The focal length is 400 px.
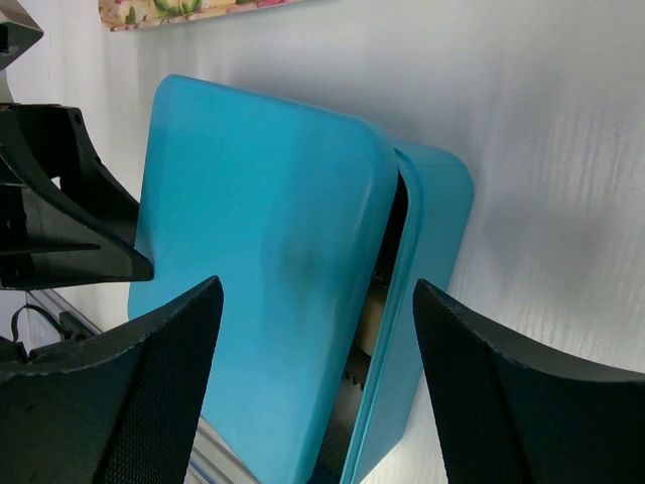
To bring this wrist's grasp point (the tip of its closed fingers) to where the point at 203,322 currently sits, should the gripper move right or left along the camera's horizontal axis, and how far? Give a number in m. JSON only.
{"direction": "left", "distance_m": 0.036}

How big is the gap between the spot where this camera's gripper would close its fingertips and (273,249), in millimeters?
34

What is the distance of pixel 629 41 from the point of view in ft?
0.462

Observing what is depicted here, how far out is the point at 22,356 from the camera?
1.581 feet

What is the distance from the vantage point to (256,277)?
0.182 metres

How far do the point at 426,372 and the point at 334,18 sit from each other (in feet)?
0.629

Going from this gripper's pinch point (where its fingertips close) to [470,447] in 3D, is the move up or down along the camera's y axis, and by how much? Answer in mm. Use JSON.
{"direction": "down", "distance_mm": 31}

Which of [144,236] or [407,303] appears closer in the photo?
[407,303]

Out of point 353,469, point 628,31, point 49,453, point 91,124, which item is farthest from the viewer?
point 91,124

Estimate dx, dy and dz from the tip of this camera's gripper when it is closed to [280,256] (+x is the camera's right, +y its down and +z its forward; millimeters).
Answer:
(-16, -11, 21)

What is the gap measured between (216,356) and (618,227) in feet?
0.634

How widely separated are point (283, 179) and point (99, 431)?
0.115m

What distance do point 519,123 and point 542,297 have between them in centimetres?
7.6

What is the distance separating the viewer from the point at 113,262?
0.787 ft

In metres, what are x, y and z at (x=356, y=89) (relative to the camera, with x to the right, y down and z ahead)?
(0.018, -0.083, 0.216)

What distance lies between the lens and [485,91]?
0.571 ft

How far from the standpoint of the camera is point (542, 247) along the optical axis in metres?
0.168

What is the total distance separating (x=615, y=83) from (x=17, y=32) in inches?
11.86

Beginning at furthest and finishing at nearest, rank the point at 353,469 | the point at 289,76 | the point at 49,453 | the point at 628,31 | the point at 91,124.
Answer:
the point at 91,124, the point at 289,76, the point at 353,469, the point at 628,31, the point at 49,453

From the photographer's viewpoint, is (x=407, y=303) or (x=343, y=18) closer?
(x=407, y=303)

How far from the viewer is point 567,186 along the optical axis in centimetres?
15.9

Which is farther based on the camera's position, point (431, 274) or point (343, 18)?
point (343, 18)

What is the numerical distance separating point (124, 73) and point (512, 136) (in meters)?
0.364

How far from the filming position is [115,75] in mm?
391

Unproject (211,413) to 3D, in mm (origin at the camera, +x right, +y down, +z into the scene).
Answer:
(-63, 96, 219)

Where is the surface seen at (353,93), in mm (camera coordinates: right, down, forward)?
(16, -82, 217)

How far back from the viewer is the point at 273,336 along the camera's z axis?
0.586 ft
